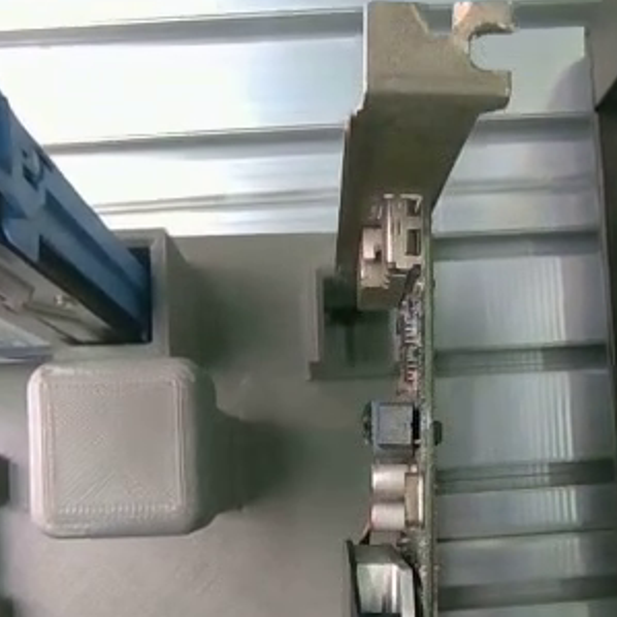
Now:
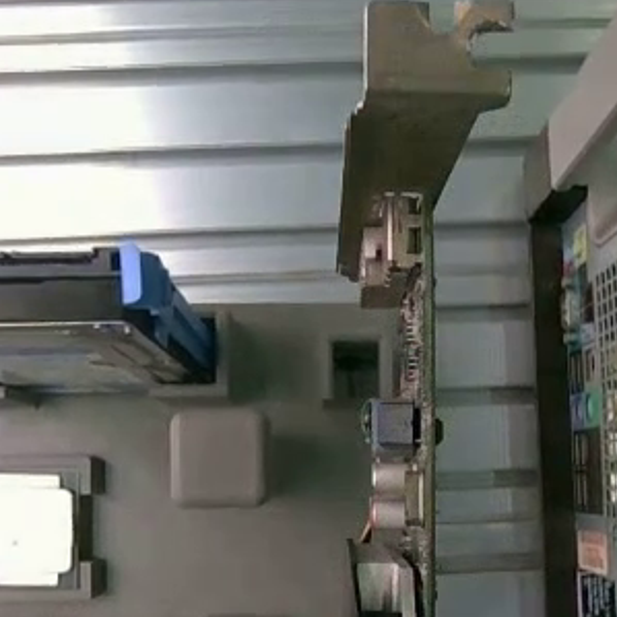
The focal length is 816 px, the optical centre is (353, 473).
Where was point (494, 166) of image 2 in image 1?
[542, 40]
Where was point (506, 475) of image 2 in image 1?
[567, 468]
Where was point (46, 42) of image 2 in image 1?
out of view
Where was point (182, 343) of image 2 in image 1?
[78, 266]
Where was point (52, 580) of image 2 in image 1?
out of view
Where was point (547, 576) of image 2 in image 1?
out of view
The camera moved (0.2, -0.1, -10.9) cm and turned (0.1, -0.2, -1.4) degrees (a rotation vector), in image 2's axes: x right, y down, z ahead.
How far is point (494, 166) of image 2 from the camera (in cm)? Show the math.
In image 1: (542, 40)
Lens distortion: small
Corrected for the turn = (542, 40) rotated by (-0.1, 0.2, 1.4) degrees = (555, 46)
Shift in y = 46 - 166 = -120 px
Pixels from centre = 46 - 473 = -427 px
Depth = (focal length · move down - pixels from centre · move ahead) / shift = (816 · (-0.1) - (-427) · (-10.9)) / (-120) = (-81.6 - 4654.3) / (-120) = -4735.9 / (-120) = 39.5 cm
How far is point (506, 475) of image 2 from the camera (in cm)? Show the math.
In image 1: (567, 468)
Lens distortion: small
Corrected for the turn = (567, 468) rotated by (-0.1, 0.2, 1.4) degrees = (570, 475)
Shift in x = 570 - 506 = 64 px
Pixels from centre = 570 - 353 = 217 px
Depth = (focal length · move right - pixels from centre · move ahead) / shift = (816 · 0.2 - 217 · (-10.9)) / 64 = (163.2 - (-2365.3)) / 64 = 2528.5 / 64 = 39.5 cm
